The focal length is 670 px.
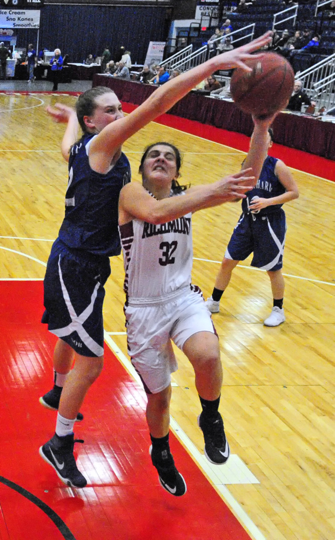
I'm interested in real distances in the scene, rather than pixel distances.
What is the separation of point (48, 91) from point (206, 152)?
12.4 metres

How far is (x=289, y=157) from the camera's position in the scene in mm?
13578

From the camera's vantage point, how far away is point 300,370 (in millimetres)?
4910

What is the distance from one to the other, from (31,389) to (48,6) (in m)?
30.1

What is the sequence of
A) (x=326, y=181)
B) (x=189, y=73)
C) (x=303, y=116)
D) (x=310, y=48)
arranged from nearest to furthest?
(x=189, y=73) → (x=326, y=181) → (x=303, y=116) → (x=310, y=48)

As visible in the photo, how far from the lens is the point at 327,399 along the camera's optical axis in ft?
14.8

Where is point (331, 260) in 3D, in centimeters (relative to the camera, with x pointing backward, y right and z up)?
(-753, 185, 11)

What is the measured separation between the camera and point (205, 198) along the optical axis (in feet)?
8.52

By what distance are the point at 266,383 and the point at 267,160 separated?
5.97 ft

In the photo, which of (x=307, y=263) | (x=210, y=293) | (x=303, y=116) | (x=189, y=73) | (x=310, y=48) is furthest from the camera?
(x=310, y=48)

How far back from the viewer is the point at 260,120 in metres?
2.94

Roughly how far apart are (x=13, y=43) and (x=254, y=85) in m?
28.5

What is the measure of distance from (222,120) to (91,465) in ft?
47.1

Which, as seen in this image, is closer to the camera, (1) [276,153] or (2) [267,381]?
(2) [267,381]

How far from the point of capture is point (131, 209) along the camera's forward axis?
2.84 meters

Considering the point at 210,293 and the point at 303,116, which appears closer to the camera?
the point at 210,293

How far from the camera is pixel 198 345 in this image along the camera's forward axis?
2.88 m

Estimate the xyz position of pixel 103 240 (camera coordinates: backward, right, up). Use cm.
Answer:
(-315, -30, 14)

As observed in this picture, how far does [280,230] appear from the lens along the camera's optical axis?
5492 millimetres

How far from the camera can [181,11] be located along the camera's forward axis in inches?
1250

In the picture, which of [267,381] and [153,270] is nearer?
[153,270]

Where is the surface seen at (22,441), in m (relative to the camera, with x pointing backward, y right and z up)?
(-3.66, -0.80, -0.94)

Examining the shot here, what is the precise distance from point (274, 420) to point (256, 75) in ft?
7.40
